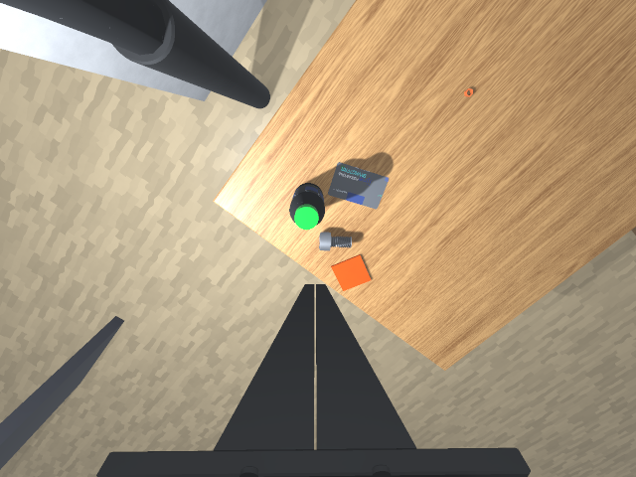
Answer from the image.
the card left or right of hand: Right.
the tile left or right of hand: Right.
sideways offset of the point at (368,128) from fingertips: 80 mm to the right.
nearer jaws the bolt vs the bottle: The bottle.
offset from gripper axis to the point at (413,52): 135 mm to the right; 159 mm up.
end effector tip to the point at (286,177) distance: 306 mm.
